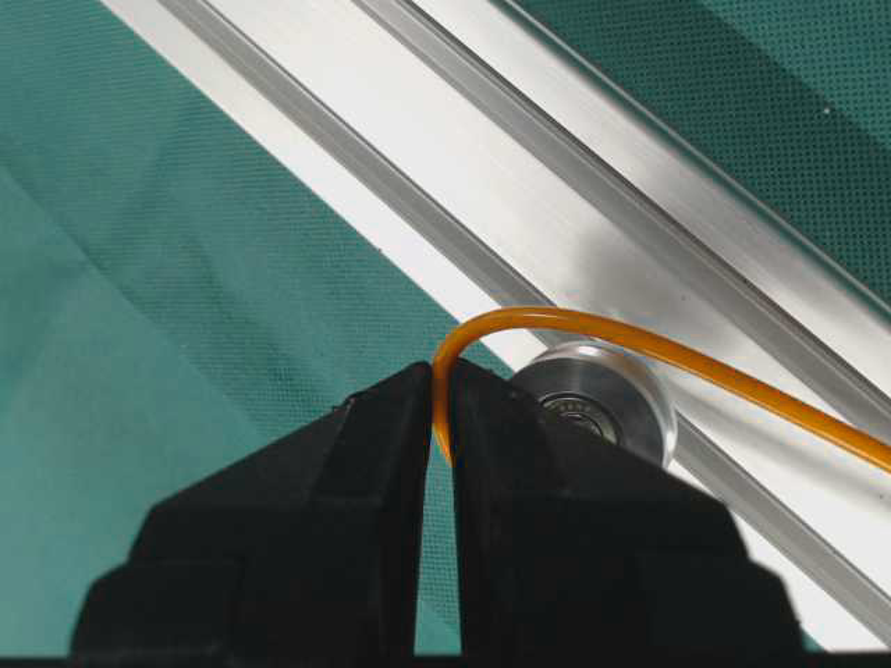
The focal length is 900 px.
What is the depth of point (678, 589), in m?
0.072
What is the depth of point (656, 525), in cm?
8.0
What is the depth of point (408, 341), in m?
0.243
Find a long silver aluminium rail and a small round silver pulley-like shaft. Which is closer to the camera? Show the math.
Long silver aluminium rail: at (460, 195), depth ~ 19.8 cm
Small round silver pulley-like shaft: at (597, 397), depth ~ 15.4 cm
Depths: 15.4 < 19.8
Answer: small round silver pulley-like shaft
